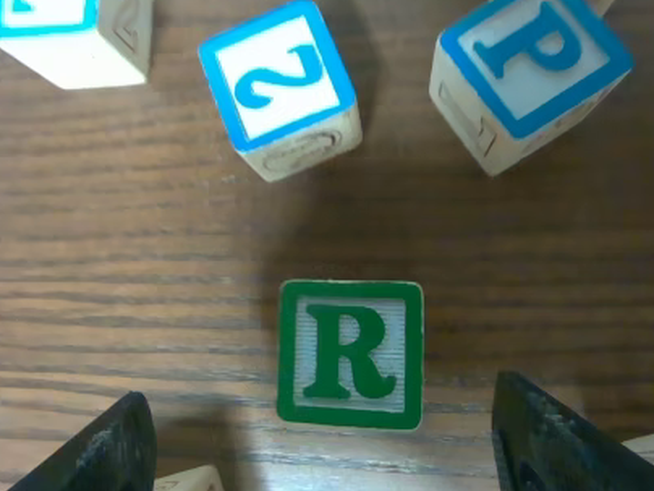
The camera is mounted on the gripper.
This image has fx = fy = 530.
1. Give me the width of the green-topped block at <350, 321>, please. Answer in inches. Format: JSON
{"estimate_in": 1.2}
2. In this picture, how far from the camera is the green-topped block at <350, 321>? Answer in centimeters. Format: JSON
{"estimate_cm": 10.9}
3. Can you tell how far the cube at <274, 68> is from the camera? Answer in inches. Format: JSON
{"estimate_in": 4.7}
